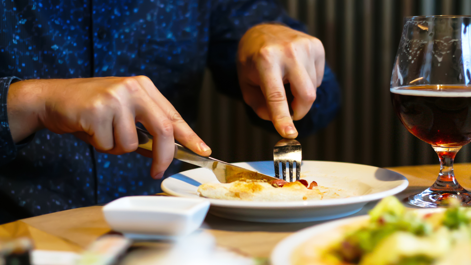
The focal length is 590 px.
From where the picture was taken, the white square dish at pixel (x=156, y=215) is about 48.9 centimetres away.
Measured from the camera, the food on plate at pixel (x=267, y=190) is 61.1 centimetres away.
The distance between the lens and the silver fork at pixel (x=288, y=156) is 73.3 centimetres.
